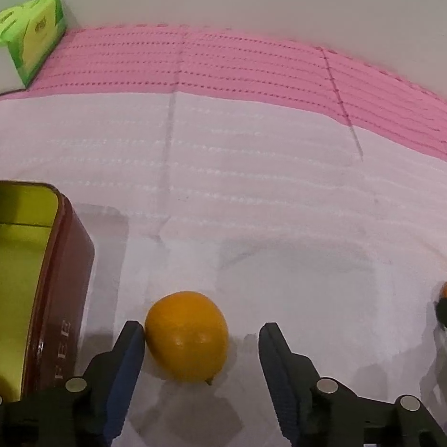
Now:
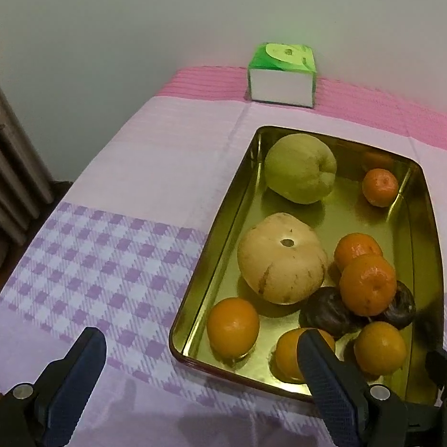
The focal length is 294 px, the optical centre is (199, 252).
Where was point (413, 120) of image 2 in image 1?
[203, 60]
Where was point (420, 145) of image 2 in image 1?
[192, 102]
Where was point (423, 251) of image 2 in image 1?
hidden
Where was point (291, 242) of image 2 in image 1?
out of view
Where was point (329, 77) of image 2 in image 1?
[87, 26]
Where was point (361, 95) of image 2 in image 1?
[125, 39]
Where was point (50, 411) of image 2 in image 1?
on the gripper
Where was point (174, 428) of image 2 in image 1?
out of view
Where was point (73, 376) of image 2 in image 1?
on the gripper
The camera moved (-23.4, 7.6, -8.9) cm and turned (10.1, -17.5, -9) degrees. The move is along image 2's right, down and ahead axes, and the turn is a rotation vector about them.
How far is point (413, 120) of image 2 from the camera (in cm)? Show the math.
In image 1: (203, 60)
Lens distortion: too large to triangulate
Estimated depth: about 33.9 cm
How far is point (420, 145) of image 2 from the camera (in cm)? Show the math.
In image 1: (192, 102)
Lens distortion: too large to triangulate
Estimated depth: about 30.6 cm
